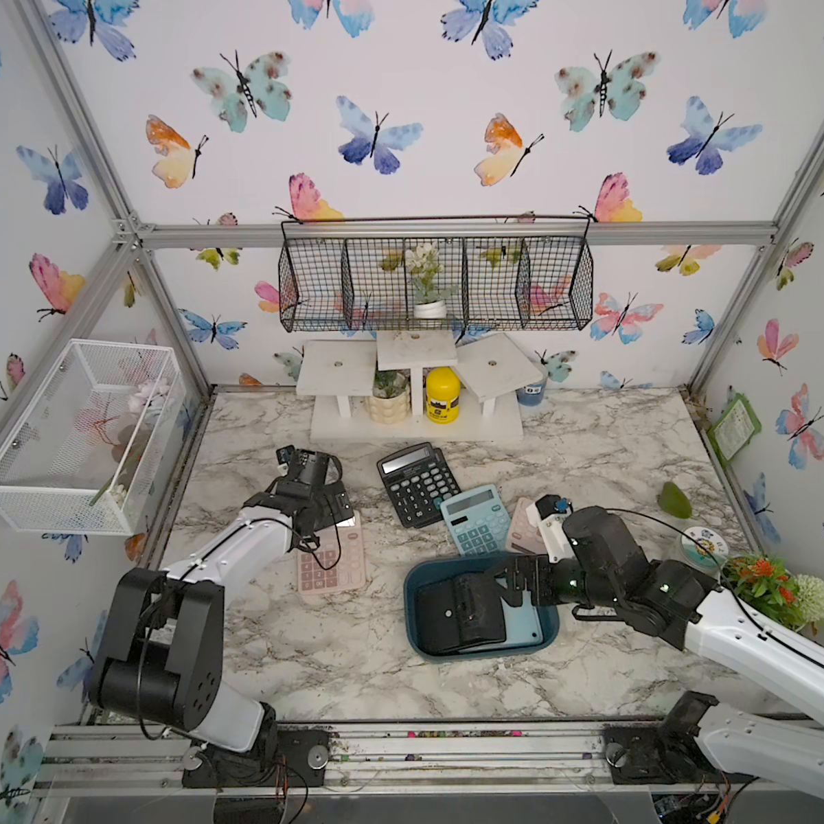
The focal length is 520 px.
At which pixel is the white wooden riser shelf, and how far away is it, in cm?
(339, 378), 104.2 cm
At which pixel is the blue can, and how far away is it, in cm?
(532, 395), 116.9 cm
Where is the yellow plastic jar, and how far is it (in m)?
(443, 386), 1.072 m
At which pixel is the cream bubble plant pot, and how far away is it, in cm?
(389, 402), 109.3 cm
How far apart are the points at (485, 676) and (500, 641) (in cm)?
6.5
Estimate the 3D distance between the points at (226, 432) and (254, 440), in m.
0.071
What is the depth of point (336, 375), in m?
1.046
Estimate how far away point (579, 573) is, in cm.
66.0
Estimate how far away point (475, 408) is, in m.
1.167
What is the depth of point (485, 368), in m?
1.061
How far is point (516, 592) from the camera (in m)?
0.686
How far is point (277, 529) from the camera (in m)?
0.619
